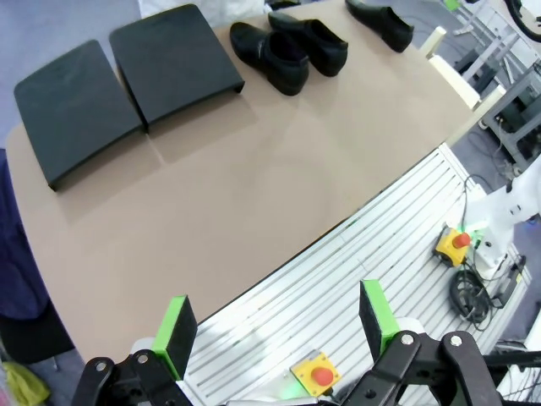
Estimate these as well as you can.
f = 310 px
The stand at (128,76): less than 100 centimeters from camera?
Options: No | Yes

Yes

Say whether pixel (393,89) is located less than 60 centimeters from the camera that shot this.
Options: No | Yes

No

Identify the one closer to the camera: the yellow box at (303,370) or pixel (297,299).
Options: the yellow box at (303,370) | pixel (297,299)

the yellow box at (303,370)

Estimate depth: pixel (199,108).
Options: 62.1 centimeters | 105.4 centimeters | 36.6 centimeters | 179.0 centimeters

62.1 centimeters

For this image, determine the depth of pixel (262,352).
Options: 61.5 centimeters | 113.8 centimeters | 33.2 centimeters | 210.8 centimeters

61.5 centimeters

Pixel (41,65) or pixel (211,78): which one is nearer the camera?
Options: pixel (211,78) | pixel (41,65)

pixel (211,78)

